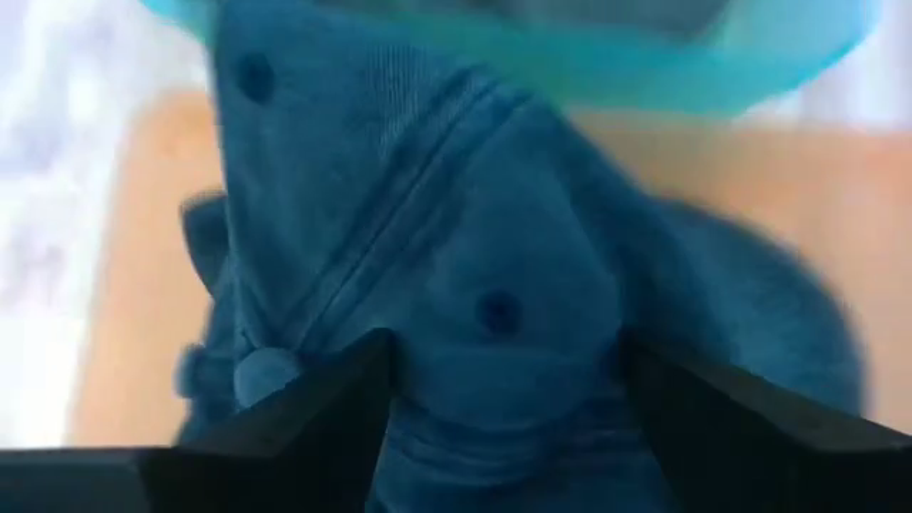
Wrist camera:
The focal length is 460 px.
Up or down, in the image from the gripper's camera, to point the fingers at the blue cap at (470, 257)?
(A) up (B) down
A
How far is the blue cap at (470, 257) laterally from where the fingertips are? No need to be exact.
8 millimeters to the left.
